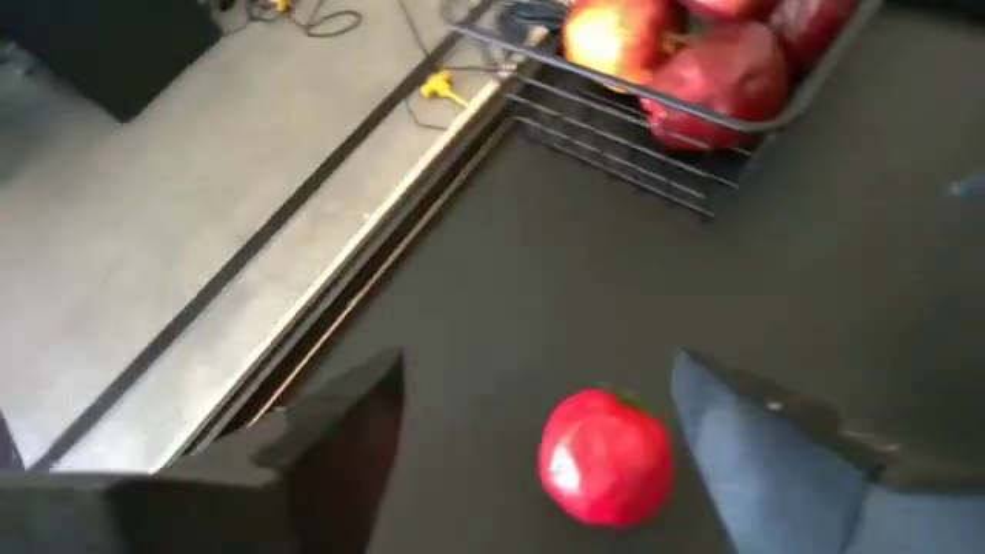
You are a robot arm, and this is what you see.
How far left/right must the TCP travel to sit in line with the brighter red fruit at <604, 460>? 0.039 m right.
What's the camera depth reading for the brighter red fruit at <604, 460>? 0.229 m.
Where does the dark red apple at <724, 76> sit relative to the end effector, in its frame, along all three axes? 0.128 m right, 0.070 m up and 0.231 m forward.
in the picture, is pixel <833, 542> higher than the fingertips No.
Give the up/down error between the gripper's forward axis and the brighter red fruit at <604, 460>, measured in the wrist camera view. 0.101 m down.
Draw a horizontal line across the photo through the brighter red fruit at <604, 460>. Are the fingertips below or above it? Above.
